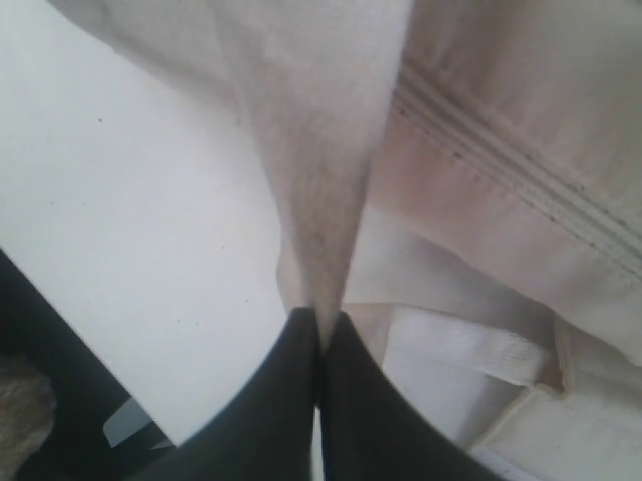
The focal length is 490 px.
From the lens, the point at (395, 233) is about 18 cm away.
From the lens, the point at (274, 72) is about 15 cm away.
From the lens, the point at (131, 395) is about 22 cm away.
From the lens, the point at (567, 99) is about 15 cm away.
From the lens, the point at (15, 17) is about 17 cm away.
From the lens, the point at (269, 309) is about 20 cm away.
